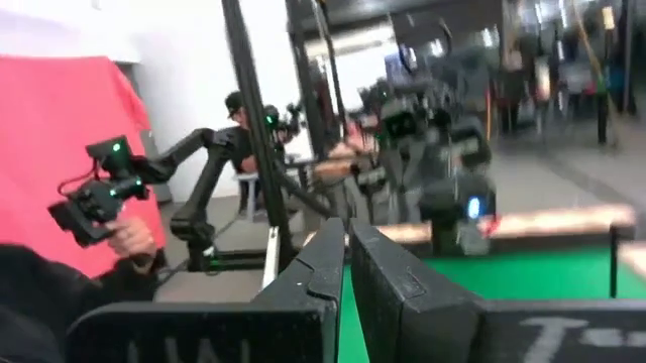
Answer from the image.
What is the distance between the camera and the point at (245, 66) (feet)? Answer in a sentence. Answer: It's 2.2ft away.
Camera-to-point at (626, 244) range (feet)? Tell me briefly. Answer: Maybe 2.0ft.
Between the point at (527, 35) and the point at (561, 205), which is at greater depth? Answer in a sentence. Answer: The point at (527, 35) is further.
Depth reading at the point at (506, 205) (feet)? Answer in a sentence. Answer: The point at (506, 205) sits about 9.3ft away.
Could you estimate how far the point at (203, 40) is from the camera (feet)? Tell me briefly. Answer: Estimated at 11.3ft.
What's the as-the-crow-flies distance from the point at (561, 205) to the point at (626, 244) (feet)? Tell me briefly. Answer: 8.1ft
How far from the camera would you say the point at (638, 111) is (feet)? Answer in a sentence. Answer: The point at (638, 111) sits about 12.8ft away.
